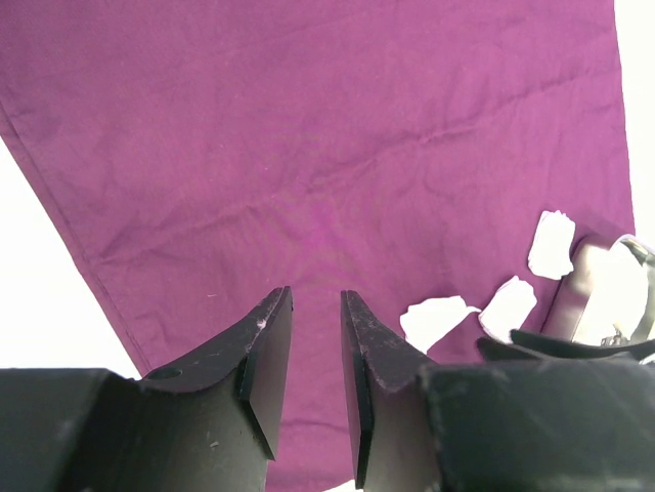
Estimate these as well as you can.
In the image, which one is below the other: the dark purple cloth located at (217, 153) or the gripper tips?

The gripper tips.

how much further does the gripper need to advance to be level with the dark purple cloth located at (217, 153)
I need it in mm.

181 millimeters.

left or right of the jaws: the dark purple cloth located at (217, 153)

Left.

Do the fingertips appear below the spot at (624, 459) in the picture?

No.

